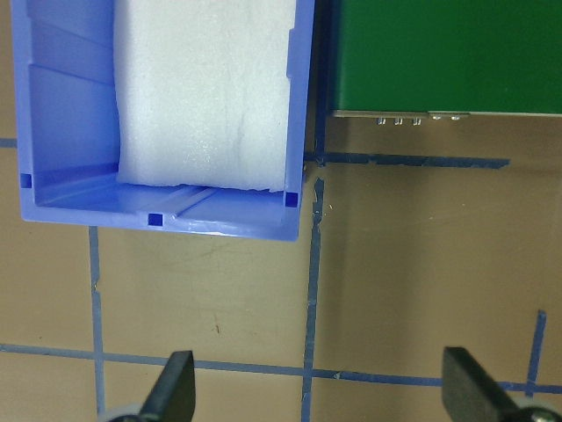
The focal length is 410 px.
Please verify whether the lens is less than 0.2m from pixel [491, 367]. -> No
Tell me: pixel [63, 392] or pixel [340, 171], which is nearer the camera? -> Pixel [340, 171]
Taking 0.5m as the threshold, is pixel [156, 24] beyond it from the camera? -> No
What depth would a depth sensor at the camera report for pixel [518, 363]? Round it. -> Around 0.43m
